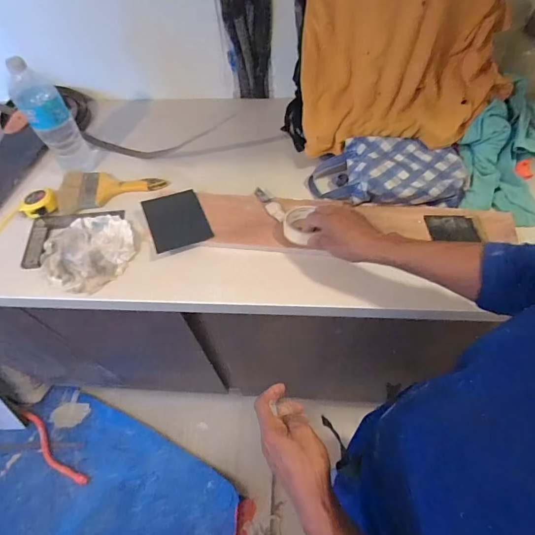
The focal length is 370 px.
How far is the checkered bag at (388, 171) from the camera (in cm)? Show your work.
Edge pixels: (312, 172), (468, 176)
Actual span ≈ 31.7 cm
Span in pixels = √((468 − 312)² + (176 − 172)²) = 156 px
Distance = focal length × actual span / span in pixels = 370 × 31.7 / 156 = 75.2 cm
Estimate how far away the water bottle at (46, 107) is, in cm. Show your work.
Edge pixels: (8, 58), (91, 171)
Actual span ≈ 28.9 cm
Span in pixels = √((91 − 8)² + (171 − 58)²) = 140 px
Distance = focal length × actual span / span in pixels = 370 × 28.9 / 140 = 76.4 cm
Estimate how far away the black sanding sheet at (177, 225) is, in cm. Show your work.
Edge pixels: (149, 230), (204, 212)
Actual span ≈ 11.6 cm
Span in pixels = √((204 − 149)² + (230 − 212)²) = 58 px
Distance = focal length × actual span / span in pixels = 370 × 11.6 / 58 = 74.0 cm
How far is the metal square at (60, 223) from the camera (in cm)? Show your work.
Edge pixels: (23, 268), (124, 210)
Actual span ≈ 23.7 cm
Span in pixels = √((124 − 23)² + (268 − 210)²) = 116 px
Distance = focal length × actual span / span in pixels = 370 × 23.7 / 116 = 75.6 cm
